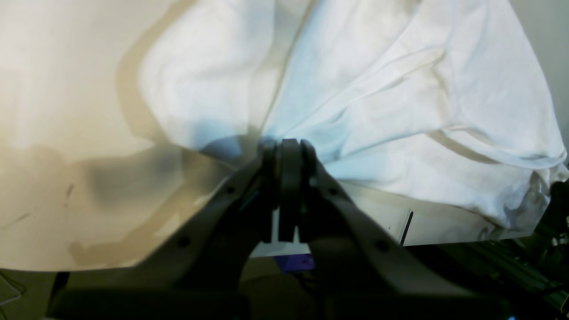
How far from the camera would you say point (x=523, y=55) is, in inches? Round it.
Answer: 10 inches
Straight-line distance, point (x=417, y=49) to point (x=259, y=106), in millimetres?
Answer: 133 millimetres
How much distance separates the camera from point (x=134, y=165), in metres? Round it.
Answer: 0.13 metres
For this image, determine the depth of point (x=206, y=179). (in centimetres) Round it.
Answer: 15 centimetres
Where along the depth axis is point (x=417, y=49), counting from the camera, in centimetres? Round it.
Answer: 18 centimetres
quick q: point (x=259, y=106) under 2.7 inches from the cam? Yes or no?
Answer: no
